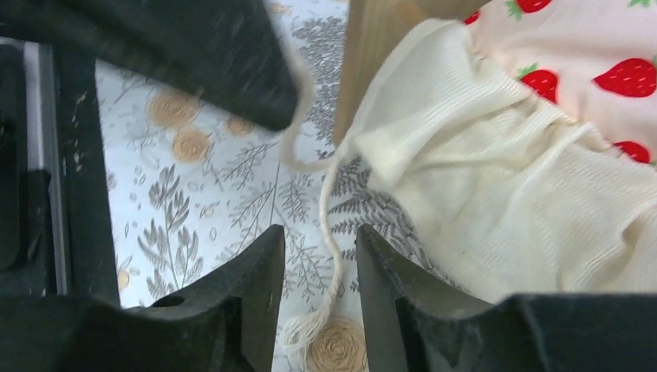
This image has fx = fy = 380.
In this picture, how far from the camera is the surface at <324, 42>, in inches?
13.2 in
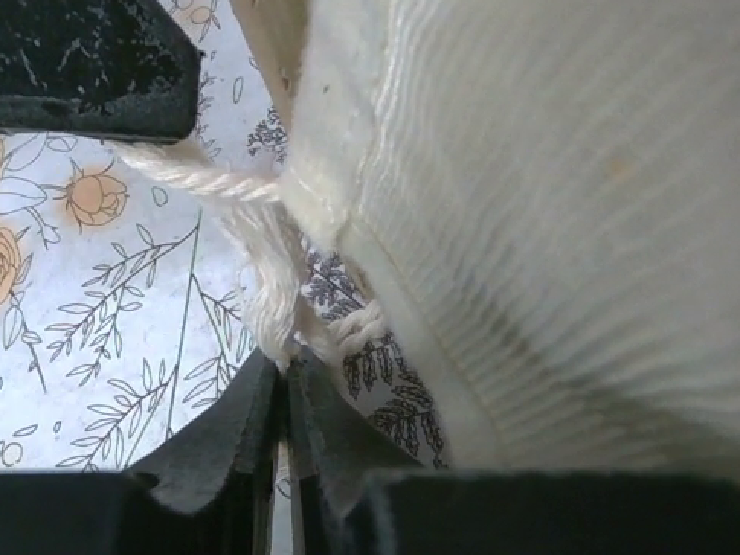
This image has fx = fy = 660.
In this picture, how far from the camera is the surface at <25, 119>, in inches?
2.9 in
